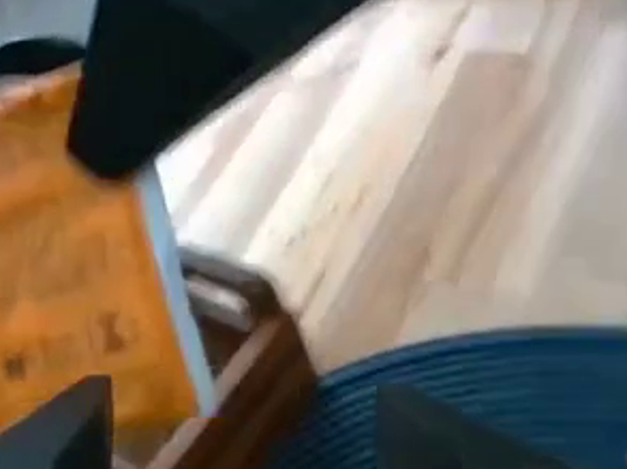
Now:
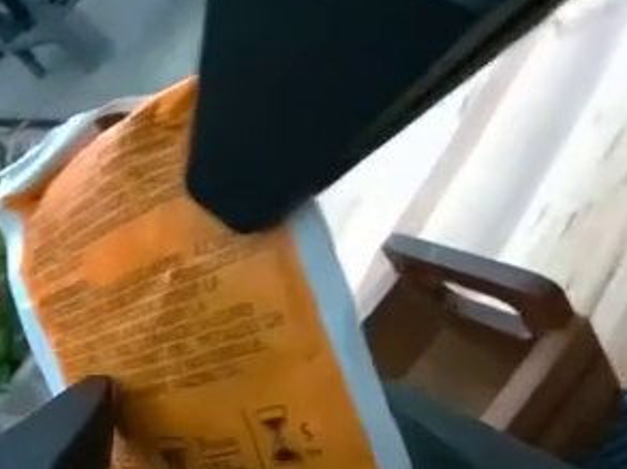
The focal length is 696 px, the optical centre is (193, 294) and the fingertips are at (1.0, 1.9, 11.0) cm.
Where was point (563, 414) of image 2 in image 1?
[272, 391]
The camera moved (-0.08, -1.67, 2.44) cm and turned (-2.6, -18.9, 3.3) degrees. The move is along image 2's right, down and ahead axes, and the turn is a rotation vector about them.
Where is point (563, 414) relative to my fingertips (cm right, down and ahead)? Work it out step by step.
In image 1: (272, 391)
Lens distortion: small
Corrected for the turn = (272, 391) rotated by (2.6, 18.9, -3.3) degrees = (527, 355)
Parallax in y = 355 − 414 = -59 px
Pixels from centre = 355 − 294 = 61 px
Depth = (focal length × move down − pixels from centre × move ahead) ÷ parallax = (696 × (-1.67) − 61 × 2.44) ÷ (-59) = (-1162.32 − 148.84) ÷ (-59) = -1311.16 ÷ (-59) = 22.2 cm
Right of the camera = (x − centre x) × depth ÷ focal length = (563 − 193) × 22.2 ÷ 696 = 11.8 cm
Down from the camera = (y − centre y) × depth ÷ focal length = (414 − 294) × 22.2 ÷ 696 = 3.8 cm
Offset = (right, down, depth) − fingertips = (11.8, 3.8, 22.2) − (1.0, 1.9, 11.0) = (10.8, 1.9, 11.2) cm
Between the fingers? no
